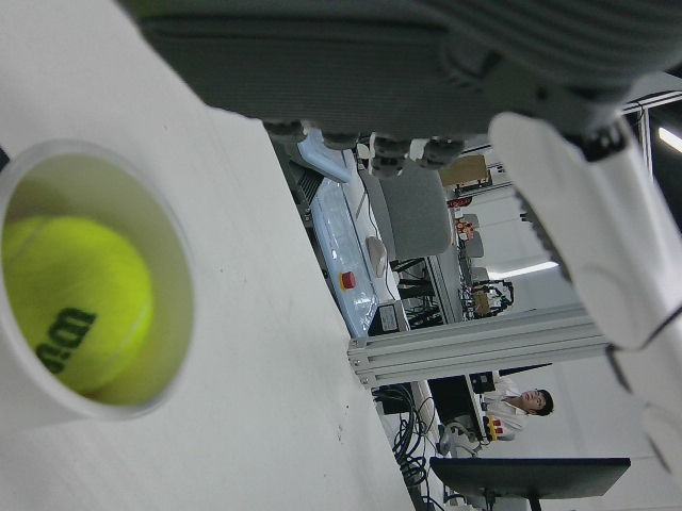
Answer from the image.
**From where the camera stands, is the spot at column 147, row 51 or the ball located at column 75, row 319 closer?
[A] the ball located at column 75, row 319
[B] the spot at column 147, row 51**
[A]

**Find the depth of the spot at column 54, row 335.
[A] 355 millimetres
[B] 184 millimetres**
[B]

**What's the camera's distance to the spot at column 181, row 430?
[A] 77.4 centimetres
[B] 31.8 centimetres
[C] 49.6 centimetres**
[B]

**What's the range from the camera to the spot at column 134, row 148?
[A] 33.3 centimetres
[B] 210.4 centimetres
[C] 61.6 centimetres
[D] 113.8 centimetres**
[A]

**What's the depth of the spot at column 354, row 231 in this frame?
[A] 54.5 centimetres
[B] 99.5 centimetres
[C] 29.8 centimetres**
[B]

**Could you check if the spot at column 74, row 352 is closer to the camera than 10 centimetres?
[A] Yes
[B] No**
[B]

